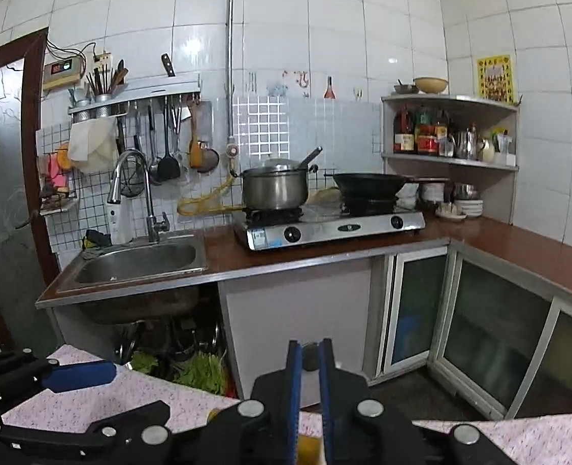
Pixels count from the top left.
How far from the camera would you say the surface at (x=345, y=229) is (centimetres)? 107cm
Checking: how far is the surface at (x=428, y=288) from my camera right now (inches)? 47in
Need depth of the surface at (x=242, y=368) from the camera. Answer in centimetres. 104cm
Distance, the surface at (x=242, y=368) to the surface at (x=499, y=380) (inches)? 40in
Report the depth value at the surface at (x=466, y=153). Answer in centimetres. 133cm
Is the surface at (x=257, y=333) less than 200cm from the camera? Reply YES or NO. YES
